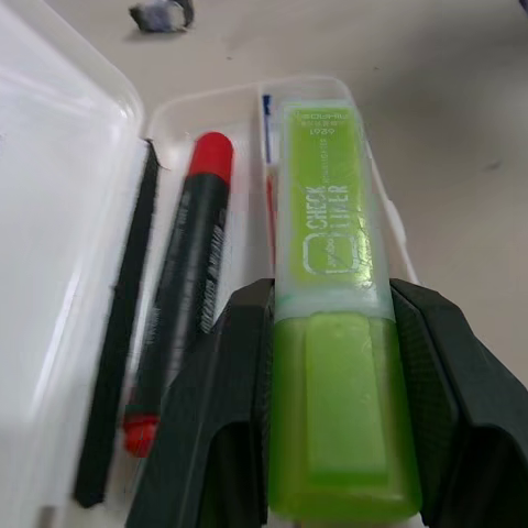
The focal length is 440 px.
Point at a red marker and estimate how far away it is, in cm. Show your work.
Position in the image: (185, 297)
Opposite edges: (158, 289), (214, 304)
Apparent span = √((214 − 158)² + (304 − 289)²) = 58 px
Physical span ≈ 1.8 cm
Distance = focal length × physical span ÷ apparent span = 440 × 1.8 ÷ 58 = 13.7 cm
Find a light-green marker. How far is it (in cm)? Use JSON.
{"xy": [341, 446], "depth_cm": 6.9}
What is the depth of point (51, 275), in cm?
13.1
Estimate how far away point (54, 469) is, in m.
0.107
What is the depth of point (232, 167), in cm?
18.2
